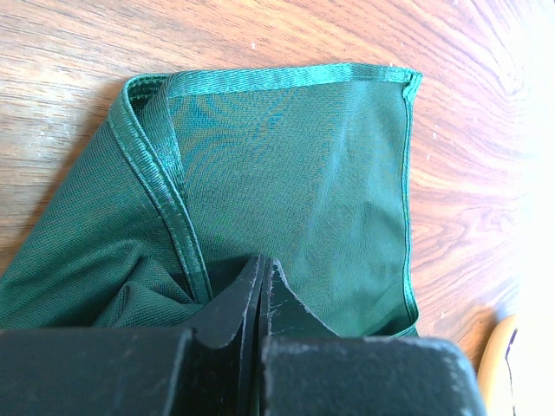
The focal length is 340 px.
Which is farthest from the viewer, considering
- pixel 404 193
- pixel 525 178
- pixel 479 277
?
pixel 525 178

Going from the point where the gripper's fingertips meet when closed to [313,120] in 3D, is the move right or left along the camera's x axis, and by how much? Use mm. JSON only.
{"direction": "right", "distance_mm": 23}

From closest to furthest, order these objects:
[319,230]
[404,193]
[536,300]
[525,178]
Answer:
[319,230] < [404,193] < [525,178] < [536,300]

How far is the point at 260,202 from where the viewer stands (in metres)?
0.148

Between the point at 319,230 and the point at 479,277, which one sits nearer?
the point at 319,230

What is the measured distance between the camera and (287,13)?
14.8 centimetres

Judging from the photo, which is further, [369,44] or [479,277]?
[479,277]

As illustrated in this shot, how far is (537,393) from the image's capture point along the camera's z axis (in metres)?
0.627

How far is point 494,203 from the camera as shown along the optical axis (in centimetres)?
40.8

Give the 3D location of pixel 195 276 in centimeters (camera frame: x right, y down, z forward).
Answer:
(-3.2, 2.4, 12.4)

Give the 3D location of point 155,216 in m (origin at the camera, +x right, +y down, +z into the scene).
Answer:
(-0.042, 0.002, 0.112)

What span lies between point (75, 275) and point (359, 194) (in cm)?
14.8

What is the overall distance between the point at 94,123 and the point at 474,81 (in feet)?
1.089

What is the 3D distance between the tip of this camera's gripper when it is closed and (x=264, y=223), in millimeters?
19

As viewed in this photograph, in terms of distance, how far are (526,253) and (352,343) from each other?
0.701 metres

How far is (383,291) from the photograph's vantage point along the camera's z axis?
23.5 centimetres

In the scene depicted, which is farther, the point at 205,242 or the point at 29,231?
the point at 205,242

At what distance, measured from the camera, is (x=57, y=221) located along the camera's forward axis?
0.092 metres

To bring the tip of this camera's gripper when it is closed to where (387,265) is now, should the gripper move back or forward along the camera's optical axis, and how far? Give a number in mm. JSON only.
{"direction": "forward", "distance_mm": 84}

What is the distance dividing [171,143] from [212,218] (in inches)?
1.29

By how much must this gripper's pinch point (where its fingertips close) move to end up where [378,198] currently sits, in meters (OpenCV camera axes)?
(0.068, -0.032, 0.065)

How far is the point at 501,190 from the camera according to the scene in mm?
423

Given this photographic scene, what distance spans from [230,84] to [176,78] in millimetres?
22

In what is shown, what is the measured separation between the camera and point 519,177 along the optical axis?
481 millimetres

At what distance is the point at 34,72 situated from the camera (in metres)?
0.090

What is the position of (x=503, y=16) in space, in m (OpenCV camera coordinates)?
(0.229, -0.202, 0.347)
